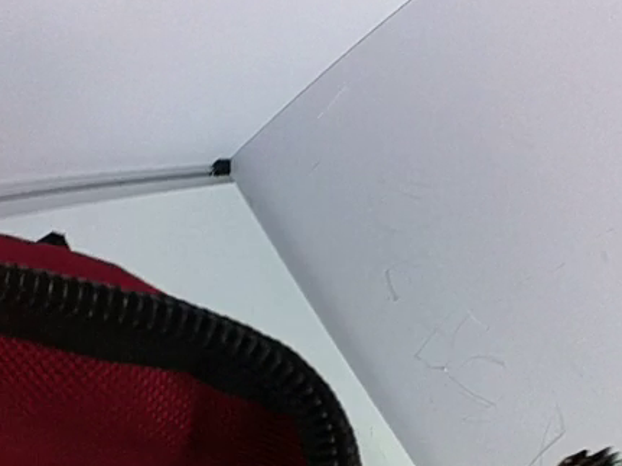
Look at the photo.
Question: Report the depth value at the point at (437,416).
Answer: About 67.4 centimetres from the camera.

Question: Report the depth value at the point at (227,186).
Answer: About 72.6 centimetres from the camera.

Question: Report the depth value at the point at (46,7).
Answer: About 30.7 centimetres from the camera.

